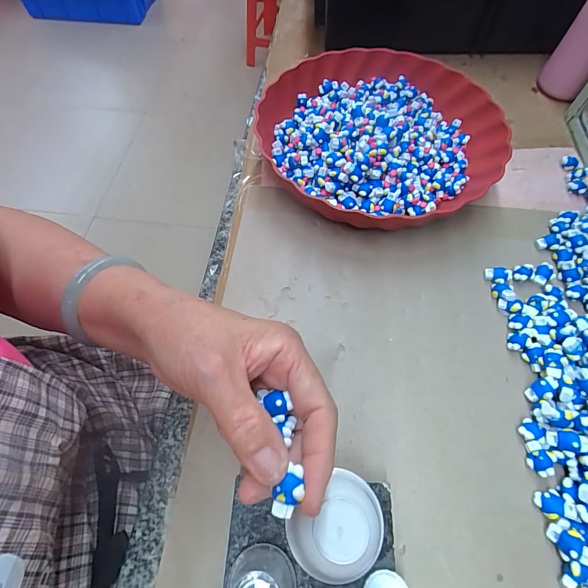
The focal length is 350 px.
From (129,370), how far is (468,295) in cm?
33.4

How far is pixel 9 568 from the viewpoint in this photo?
0.512ft

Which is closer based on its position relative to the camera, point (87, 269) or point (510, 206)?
point (87, 269)

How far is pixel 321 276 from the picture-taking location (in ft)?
1.016

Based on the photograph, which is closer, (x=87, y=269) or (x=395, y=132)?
(x=87, y=269)

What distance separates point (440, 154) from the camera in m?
0.364

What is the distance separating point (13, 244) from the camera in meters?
0.257

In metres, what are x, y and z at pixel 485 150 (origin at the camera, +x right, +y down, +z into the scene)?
(0.198, -0.149, 0.359)

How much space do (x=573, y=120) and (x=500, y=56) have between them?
0.527 feet

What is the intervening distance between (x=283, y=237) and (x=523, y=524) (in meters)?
0.281

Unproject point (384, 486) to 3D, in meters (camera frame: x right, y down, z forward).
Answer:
(0.058, 0.122, 0.221)

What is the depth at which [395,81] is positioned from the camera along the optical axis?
0.412 m

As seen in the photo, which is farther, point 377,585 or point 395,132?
point 395,132

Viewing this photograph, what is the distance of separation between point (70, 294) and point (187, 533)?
0.176 meters

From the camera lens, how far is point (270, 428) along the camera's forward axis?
0.155 m

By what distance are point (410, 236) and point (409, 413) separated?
16.7 centimetres

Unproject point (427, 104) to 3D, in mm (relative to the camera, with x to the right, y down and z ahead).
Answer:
(154, -220, 401)

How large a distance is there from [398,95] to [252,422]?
1.329ft

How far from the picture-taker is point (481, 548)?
0.219 metres

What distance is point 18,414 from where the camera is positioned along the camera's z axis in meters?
0.174

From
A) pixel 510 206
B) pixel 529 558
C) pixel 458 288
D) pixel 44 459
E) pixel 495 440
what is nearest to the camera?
pixel 44 459

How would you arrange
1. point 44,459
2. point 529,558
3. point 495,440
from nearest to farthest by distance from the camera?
point 44,459
point 529,558
point 495,440

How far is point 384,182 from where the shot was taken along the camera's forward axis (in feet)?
1.093
